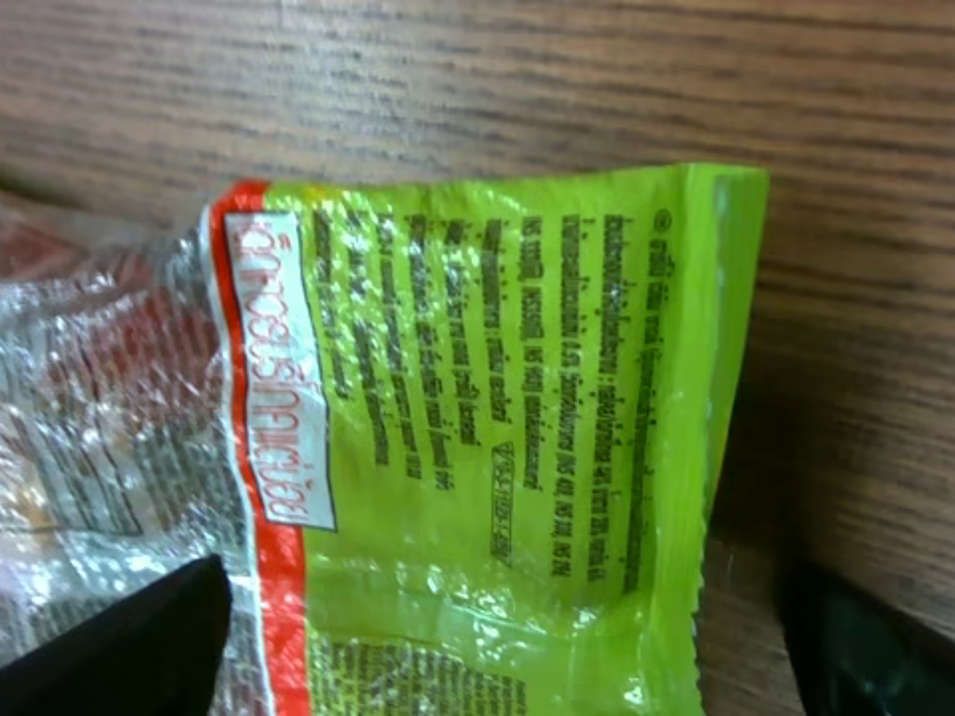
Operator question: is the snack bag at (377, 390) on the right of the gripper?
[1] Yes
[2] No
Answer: 2
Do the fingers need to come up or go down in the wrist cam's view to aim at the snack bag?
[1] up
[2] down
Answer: 1
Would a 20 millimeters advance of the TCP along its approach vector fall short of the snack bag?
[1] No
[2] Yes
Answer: 1
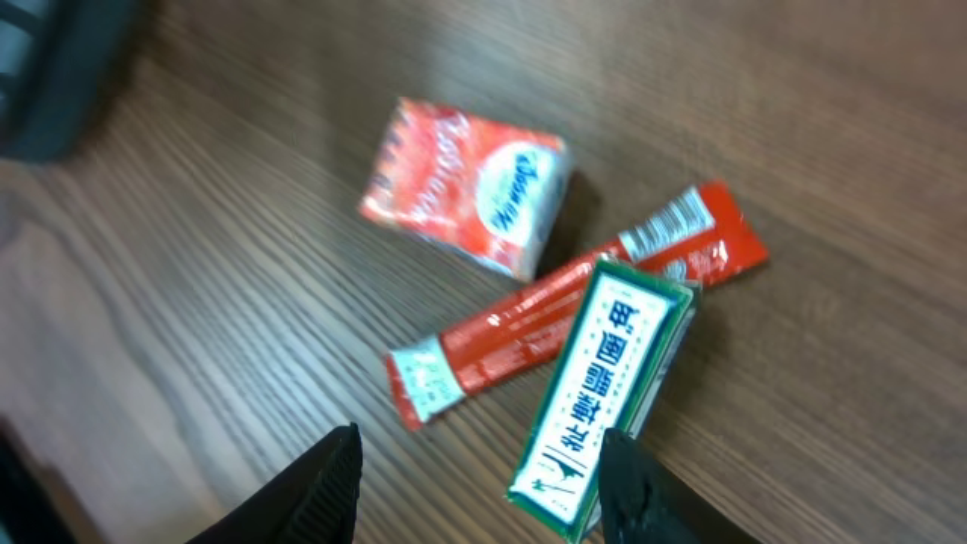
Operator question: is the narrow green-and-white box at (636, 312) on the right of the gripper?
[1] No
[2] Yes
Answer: 2
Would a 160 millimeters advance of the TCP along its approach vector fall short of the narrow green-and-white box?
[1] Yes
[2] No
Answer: 2
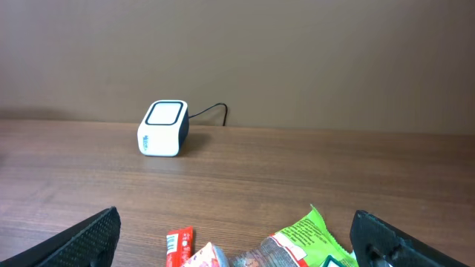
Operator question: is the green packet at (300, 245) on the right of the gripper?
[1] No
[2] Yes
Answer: 2
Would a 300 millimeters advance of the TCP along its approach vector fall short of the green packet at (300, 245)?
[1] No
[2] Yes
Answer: 1
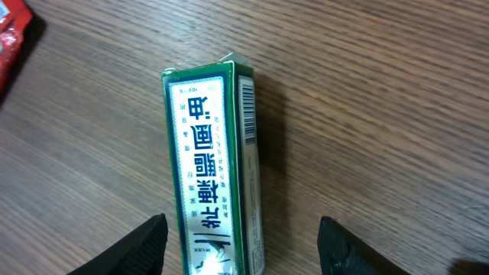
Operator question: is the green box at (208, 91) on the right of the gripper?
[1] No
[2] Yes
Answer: 1
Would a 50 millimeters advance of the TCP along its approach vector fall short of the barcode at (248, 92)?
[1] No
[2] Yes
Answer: 1
